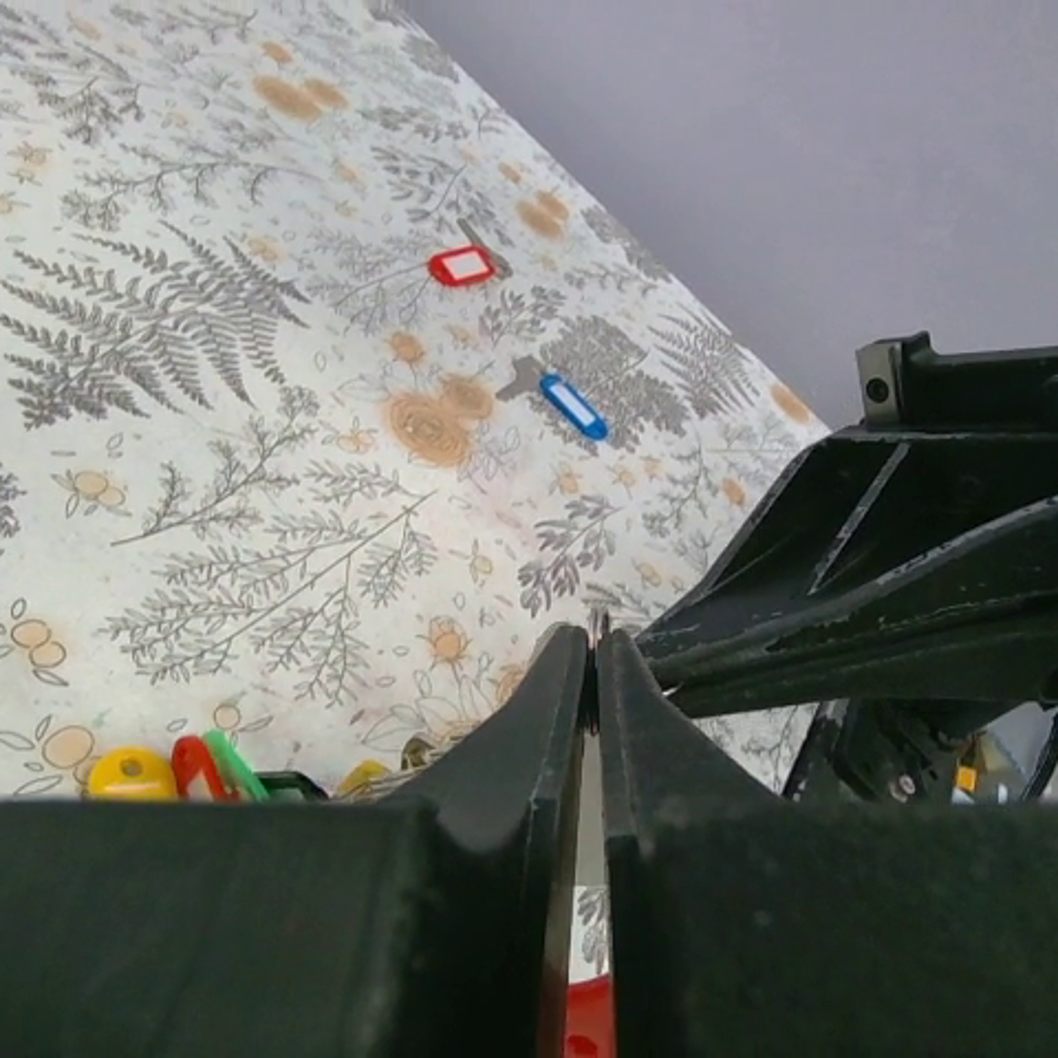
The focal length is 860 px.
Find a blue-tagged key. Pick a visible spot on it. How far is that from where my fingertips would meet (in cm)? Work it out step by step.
Where the fingertips would meet: pixel (587, 647), depth: about 14.9 cm
Blue-tagged key: pixel (563, 395), depth: about 48.1 cm
Forward = object depth - fingertip depth = 48.1 - 14.9 = 33.2 cm
Right of the fingertips: about -2.2 cm
Down from the fingertips: about -10.0 cm
Total distance = sqrt(forward^2 + right^2 + down^2) = sqrt(33.2^2 + (-2.2)^2 + (-10.0)^2) = 34.7 cm
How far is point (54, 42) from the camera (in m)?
0.41
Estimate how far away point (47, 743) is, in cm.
22.7
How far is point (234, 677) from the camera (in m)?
0.27
